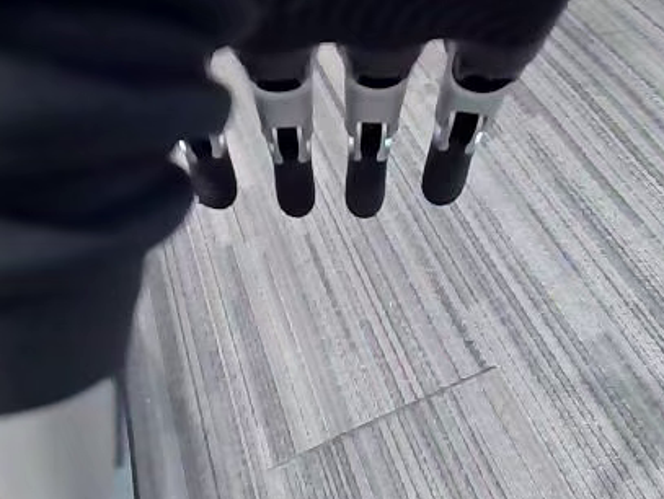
The real-world distance between the point at (149, 488) and the point at (48, 227) is approximately 62 cm.
From where the picture was taken, the point at (97, 444) is about 8 cm away.
The depth of the point at (190, 281) is 71 cm.
Between the point at (149, 488) and the point at (48, 227), the greater distance from the camera belongs to the point at (149, 488).
The depth of the point at (44, 317) is 7 cm.
Comparing the point at (74, 309) and the point at (177, 490), the more distant object is the point at (177, 490).
Measured point to point, the point at (74, 309) and the point at (97, 444) are 3 cm apart.
